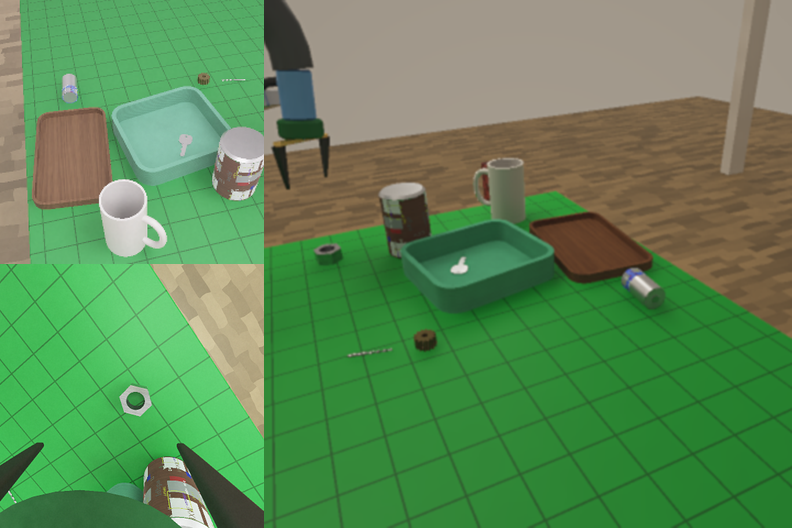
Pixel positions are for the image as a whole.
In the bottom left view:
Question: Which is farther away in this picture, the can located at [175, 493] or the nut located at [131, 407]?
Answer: nut

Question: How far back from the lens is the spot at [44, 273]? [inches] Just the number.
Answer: 8.7

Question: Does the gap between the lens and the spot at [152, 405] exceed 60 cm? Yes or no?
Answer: No.

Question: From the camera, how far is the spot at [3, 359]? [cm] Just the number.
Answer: 25.2

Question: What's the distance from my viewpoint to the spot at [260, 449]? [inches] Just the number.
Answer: 9.8

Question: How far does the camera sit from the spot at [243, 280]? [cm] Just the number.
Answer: 88.4

